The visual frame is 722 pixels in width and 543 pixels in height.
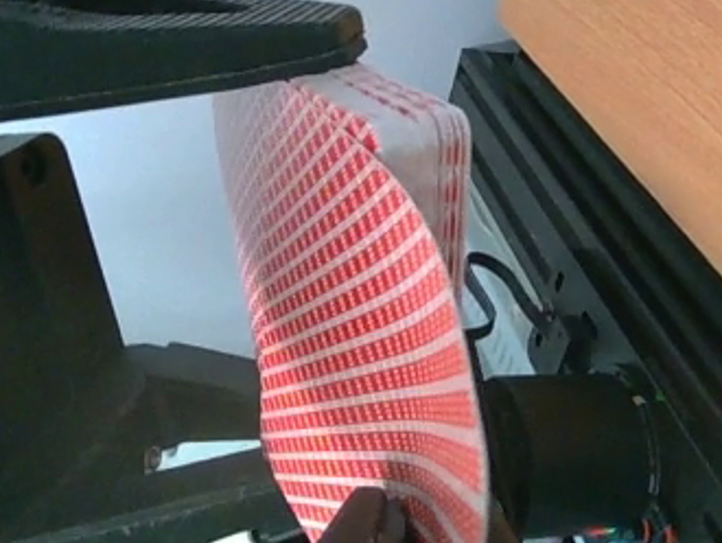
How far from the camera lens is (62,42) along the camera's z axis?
10.7 cm

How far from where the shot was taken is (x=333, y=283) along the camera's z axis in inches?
4.37

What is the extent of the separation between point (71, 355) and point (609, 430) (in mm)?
212

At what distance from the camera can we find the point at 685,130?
320mm

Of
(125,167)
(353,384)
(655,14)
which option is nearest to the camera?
(353,384)

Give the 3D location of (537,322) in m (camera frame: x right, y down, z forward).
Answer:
(0.088, 0.025, 0.424)

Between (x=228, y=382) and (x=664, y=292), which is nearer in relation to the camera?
(x=228, y=382)

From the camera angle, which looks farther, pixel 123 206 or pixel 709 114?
pixel 123 206

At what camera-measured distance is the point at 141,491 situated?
145 millimetres

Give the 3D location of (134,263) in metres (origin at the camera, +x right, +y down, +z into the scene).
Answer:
(-0.161, -0.006, 0.625)

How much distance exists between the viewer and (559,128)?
460 mm

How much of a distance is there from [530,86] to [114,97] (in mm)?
425

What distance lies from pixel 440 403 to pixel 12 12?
72mm

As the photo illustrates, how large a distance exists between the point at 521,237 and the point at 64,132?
0.965 ft

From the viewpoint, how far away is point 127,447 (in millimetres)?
169

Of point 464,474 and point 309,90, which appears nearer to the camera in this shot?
point 464,474

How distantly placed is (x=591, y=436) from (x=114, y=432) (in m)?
0.201

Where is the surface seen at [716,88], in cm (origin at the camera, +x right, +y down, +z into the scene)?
(13.0, -6.7, 30.3)

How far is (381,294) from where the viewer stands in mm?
99

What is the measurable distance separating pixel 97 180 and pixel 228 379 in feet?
1.425

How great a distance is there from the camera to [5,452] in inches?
6.41

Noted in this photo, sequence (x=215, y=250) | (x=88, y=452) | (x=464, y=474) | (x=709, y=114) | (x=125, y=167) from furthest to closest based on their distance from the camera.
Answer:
(x=215, y=250), (x=125, y=167), (x=709, y=114), (x=88, y=452), (x=464, y=474)

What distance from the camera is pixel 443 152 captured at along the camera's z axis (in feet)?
0.313
